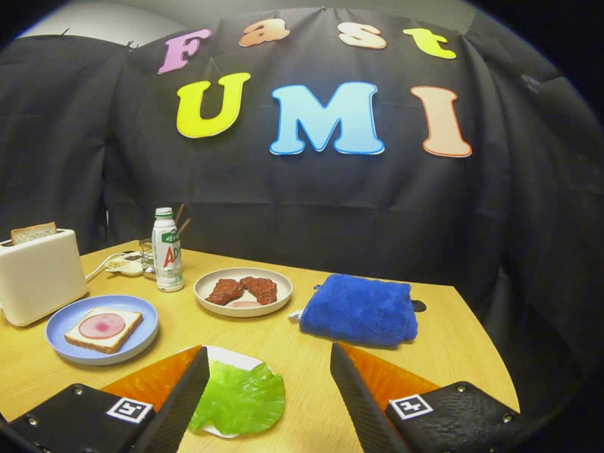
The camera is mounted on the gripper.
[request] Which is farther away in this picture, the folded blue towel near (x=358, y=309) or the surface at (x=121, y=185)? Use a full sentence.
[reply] Measured from the camera, the farther of the folded blue towel near (x=358, y=309) and the surface at (x=121, y=185) is the surface at (x=121, y=185).
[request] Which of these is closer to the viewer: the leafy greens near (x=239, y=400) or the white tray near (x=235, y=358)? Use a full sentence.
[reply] Of the leafy greens near (x=239, y=400) and the white tray near (x=235, y=358), the lower depth value goes to the leafy greens.
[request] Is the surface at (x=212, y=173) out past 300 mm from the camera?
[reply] Yes.
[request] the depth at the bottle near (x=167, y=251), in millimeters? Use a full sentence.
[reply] The distance from the camera to the bottle near (x=167, y=251) is 452 mm.
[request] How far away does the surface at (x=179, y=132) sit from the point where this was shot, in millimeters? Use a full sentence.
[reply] Looking through the camera, the surface at (x=179, y=132) is about 767 mm away.
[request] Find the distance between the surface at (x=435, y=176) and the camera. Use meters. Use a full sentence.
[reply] The z-distance from the camera to the surface at (x=435, y=176) is 0.634 m.
